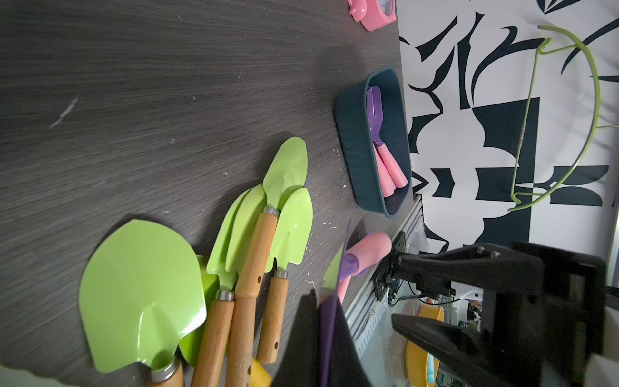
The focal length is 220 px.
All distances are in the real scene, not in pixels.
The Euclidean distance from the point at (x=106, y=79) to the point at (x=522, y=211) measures 90 cm.
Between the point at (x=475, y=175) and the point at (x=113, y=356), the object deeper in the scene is the point at (x=475, y=175).
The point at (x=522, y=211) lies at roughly 63 cm from the camera.
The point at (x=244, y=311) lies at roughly 21 cm from the camera.
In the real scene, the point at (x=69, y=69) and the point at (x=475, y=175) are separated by 84 cm, point to point.
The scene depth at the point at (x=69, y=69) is 14 cm.
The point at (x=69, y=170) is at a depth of 14 cm.
